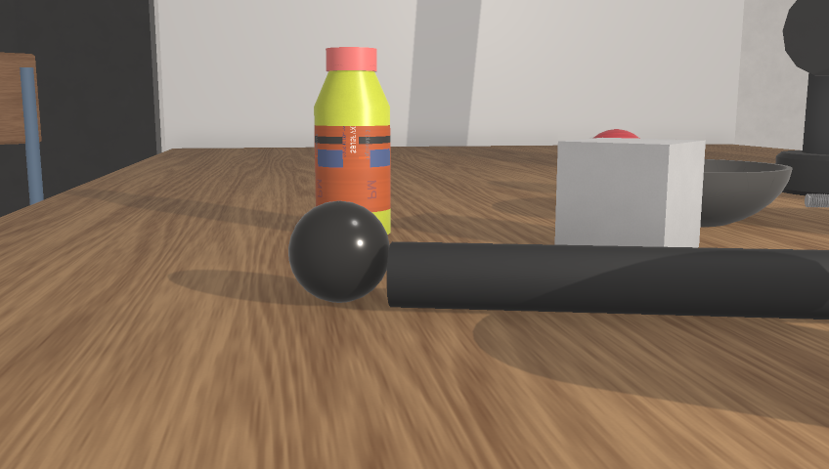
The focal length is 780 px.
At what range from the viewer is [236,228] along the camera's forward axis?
0.491 metres

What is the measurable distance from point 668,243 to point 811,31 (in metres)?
0.385

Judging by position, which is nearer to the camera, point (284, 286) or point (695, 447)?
point (695, 447)

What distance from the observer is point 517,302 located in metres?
0.283

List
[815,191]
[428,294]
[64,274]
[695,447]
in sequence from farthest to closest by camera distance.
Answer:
1. [815,191]
2. [64,274]
3. [428,294]
4. [695,447]

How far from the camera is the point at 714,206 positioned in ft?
1.538

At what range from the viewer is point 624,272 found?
0.904 ft

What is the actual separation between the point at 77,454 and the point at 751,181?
405 millimetres

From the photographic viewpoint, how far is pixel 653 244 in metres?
0.382

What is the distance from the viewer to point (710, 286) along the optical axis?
0.893ft

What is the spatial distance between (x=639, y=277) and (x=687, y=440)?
0.101m

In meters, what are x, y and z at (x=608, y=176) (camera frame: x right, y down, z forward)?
(0.098, -0.029, 0.392)

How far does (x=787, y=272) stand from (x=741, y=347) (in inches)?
1.54

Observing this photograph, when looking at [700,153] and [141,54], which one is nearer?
[700,153]

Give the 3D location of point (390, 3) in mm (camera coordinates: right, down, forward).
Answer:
(-43, -418, 1405)

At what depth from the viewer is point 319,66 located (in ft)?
4.601

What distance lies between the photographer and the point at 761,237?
1.499 feet
